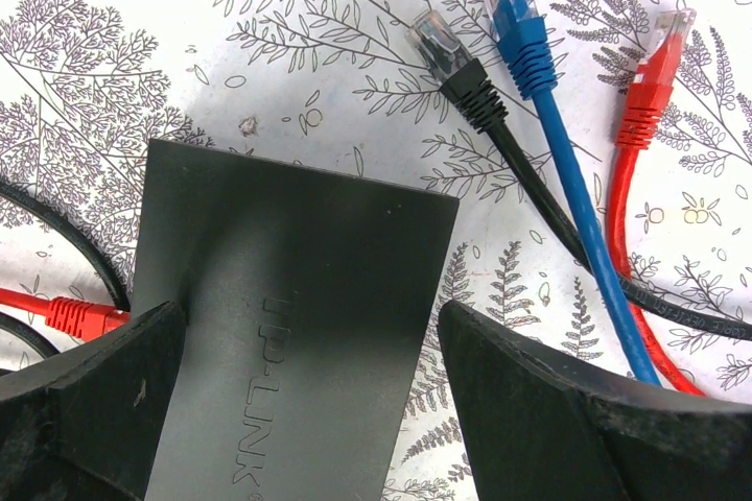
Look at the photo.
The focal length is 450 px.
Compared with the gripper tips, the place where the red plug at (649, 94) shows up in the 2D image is higher.
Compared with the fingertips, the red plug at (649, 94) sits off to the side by 110 mm to the right.
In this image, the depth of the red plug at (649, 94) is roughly 146 mm.
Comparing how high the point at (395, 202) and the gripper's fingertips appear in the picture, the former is higher.
